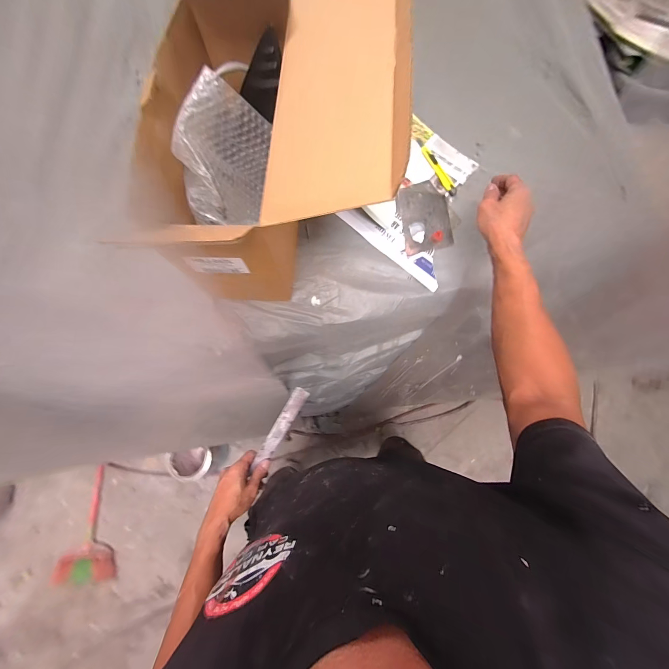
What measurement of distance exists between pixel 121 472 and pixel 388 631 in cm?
167.4

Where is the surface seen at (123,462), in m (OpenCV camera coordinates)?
(-0.992, 0.603, 1.375)

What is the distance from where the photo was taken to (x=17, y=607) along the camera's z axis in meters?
1.289

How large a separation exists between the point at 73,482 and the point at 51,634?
1.952ft

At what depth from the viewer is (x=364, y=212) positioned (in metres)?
0.572

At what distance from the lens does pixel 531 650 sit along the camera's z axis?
0.148m

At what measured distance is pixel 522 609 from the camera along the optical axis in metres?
0.161

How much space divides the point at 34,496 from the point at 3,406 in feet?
2.016

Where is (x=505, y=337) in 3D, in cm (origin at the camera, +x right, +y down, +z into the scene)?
(22.7, 0.4, 38.9)

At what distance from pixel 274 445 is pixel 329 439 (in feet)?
2.789

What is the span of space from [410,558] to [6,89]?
0.939 m

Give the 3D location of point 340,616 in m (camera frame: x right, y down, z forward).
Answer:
(0.004, 0.174, 0.181)

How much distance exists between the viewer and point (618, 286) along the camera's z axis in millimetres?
1485

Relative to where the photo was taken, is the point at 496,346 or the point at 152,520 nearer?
the point at 496,346

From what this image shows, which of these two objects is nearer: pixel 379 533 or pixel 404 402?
pixel 379 533

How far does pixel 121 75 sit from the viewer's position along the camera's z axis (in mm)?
560

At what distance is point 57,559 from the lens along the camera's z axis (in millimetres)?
1321

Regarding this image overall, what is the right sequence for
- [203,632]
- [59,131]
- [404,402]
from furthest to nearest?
[404,402] > [59,131] > [203,632]

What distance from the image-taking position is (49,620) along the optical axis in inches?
48.70

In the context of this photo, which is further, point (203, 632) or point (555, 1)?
point (555, 1)

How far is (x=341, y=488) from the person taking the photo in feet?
1.162

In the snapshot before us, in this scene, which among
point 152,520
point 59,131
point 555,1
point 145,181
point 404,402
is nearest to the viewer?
point 145,181

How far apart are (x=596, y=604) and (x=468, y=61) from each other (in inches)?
34.19
